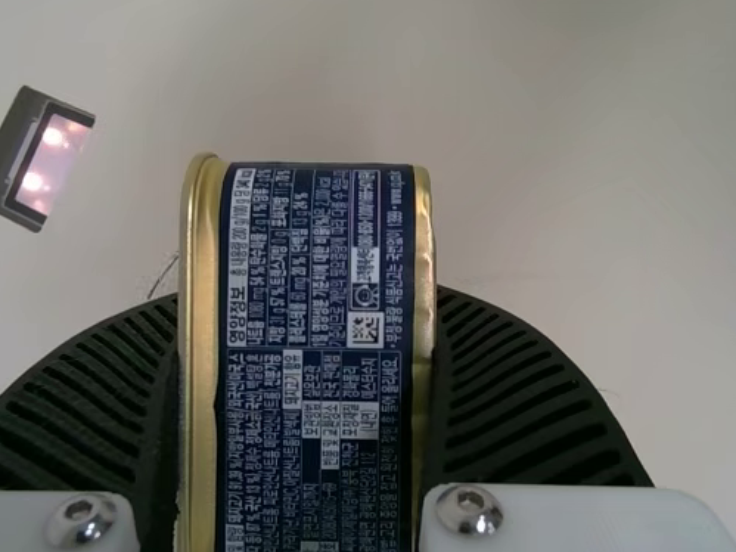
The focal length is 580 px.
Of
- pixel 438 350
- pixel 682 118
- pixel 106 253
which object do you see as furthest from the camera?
pixel 106 253

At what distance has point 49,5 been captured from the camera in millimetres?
285

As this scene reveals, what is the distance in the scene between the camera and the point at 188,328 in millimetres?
104

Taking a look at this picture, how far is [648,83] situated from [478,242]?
0.293 ft

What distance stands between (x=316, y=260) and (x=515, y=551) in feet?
0.20

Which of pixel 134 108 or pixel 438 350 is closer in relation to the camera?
pixel 438 350

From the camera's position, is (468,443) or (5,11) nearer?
(468,443)

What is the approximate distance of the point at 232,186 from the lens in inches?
4.28

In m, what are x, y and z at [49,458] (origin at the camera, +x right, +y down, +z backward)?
(-0.046, 0.026, -0.081)

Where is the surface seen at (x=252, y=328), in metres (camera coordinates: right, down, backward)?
(-0.021, 0.010, -0.104)

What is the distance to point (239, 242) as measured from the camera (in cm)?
10.6

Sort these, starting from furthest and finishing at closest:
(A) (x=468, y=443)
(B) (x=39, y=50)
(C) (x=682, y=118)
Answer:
(B) (x=39, y=50)
(C) (x=682, y=118)
(A) (x=468, y=443)

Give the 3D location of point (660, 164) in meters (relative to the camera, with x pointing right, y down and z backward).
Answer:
(0.109, -0.042, -0.219)

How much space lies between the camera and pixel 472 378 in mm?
101

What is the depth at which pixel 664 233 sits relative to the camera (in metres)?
0.21

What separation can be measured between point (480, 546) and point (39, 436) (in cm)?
6.6

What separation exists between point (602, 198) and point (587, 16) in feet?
0.25

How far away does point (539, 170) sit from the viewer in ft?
0.74

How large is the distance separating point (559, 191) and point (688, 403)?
0.09 meters

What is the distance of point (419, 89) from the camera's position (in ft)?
0.79

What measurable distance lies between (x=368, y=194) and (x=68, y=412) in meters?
0.06

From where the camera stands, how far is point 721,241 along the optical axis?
0.21 metres

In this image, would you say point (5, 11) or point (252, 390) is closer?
point (252, 390)
